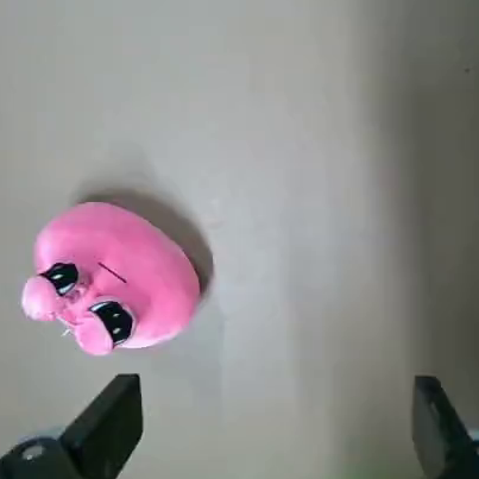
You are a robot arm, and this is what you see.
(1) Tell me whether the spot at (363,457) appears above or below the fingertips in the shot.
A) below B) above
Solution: A
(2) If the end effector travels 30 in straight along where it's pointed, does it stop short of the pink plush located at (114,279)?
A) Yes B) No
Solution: B
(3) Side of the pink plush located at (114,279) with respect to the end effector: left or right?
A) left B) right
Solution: A
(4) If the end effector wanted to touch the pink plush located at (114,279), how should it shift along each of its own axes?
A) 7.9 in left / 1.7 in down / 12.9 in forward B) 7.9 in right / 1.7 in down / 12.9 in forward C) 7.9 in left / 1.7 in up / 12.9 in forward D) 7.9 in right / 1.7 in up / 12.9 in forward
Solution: A
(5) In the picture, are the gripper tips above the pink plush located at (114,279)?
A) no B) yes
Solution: A
